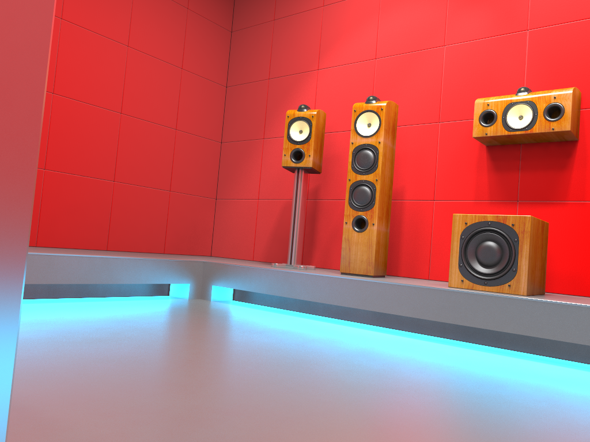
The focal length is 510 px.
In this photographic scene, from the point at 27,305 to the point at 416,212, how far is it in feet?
7.45

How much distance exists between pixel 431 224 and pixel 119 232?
7.23ft

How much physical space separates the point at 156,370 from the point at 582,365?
1681 mm

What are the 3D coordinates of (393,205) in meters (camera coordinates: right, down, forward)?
(0.65, -0.10, 3.39)

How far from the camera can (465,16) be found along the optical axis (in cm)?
321

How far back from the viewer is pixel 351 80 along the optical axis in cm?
370

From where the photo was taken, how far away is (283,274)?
2.90 meters

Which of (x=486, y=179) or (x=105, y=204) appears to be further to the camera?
(x=105, y=204)

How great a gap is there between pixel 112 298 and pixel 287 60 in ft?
7.60

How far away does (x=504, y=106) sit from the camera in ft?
9.11

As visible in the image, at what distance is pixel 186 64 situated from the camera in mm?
4166

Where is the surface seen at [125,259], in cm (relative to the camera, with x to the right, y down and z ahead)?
(-95, 22, 287)

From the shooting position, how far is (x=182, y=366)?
4.93 feet

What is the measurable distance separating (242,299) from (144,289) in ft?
2.05

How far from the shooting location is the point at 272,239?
4.02 m

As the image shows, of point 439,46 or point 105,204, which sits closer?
point 439,46

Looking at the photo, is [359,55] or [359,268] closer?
[359,268]

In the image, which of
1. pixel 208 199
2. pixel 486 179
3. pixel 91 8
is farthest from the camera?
pixel 208 199

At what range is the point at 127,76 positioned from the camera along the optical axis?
147 inches

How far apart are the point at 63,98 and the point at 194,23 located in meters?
1.37

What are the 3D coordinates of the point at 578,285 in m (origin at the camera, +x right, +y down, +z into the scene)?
(1.49, 0.34, 2.68)

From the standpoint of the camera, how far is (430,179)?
10.7 ft

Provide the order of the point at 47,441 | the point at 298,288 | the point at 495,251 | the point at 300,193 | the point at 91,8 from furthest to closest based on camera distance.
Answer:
1. the point at 91,8
2. the point at 300,193
3. the point at 298,288
4. the point at 495,251
5. the point at 47,441
